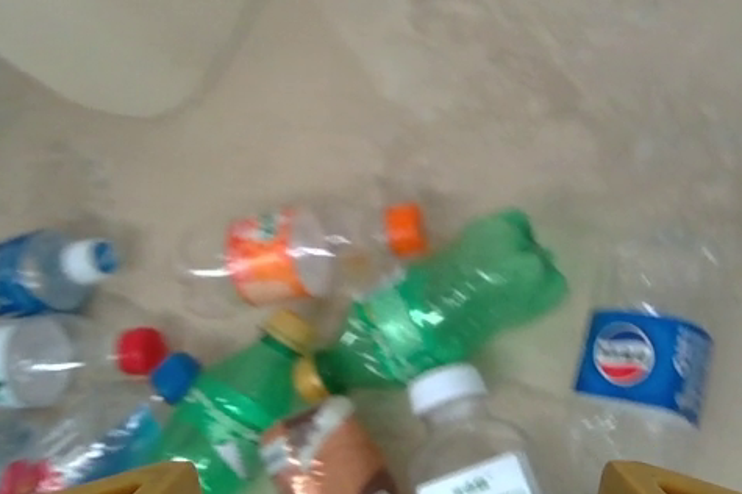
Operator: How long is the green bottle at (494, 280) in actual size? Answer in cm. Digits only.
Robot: 15.8
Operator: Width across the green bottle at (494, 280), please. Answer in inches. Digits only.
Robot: 2.0
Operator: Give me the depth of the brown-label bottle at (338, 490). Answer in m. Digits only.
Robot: 0.299
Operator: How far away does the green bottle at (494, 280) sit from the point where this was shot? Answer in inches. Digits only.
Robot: 12.2
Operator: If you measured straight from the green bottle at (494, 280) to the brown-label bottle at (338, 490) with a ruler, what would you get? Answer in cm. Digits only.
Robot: 12.8
